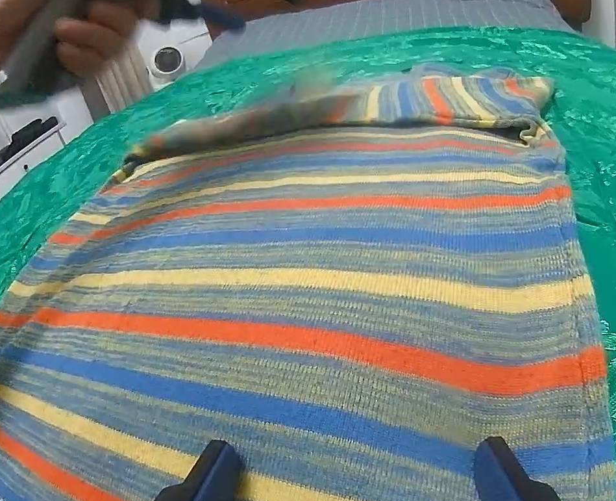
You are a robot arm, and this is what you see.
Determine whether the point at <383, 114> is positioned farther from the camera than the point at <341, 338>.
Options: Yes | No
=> Yes
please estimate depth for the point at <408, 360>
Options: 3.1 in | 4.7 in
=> 4.7 in
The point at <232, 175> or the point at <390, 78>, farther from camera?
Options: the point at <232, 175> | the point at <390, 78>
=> the point at <390, 78>
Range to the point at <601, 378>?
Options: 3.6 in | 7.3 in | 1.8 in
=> 3.6 in
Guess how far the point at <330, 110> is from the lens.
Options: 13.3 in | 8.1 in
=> 13.3 in
